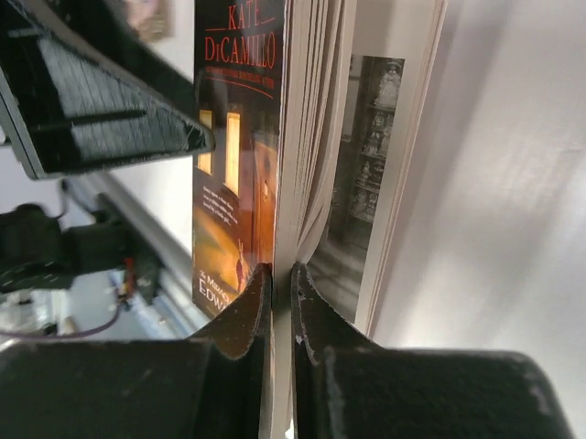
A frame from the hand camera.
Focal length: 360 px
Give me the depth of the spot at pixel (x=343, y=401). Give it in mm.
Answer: Roughly 31 mm.
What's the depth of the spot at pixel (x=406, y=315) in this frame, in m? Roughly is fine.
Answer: That's 0.20 m.
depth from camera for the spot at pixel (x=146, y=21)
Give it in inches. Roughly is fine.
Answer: About 15 in from the camera.
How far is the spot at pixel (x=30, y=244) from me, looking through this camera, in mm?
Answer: I'd estimate 373 mm.
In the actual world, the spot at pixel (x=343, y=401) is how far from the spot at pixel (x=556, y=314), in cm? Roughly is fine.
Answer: Around 16 cm, point to point.
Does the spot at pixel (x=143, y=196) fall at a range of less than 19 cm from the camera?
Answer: No
